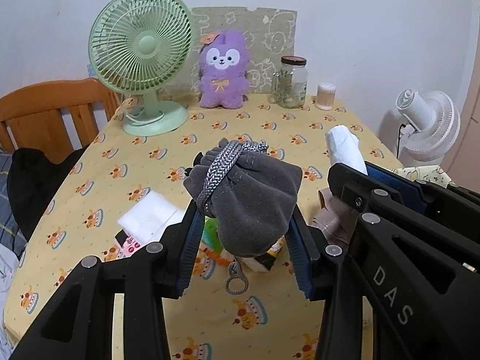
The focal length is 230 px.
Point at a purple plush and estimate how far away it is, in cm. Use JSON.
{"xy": [225, 70], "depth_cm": 56.8}
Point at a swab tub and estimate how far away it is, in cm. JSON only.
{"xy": [326, 96], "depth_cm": 61.0}
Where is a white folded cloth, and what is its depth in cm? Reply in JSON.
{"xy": [151, 214], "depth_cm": 26.2}
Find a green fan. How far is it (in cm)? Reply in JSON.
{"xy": [141, 56], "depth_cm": 35.5}
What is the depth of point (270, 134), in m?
0.498
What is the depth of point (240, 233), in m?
0.087
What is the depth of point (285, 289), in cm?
21.3
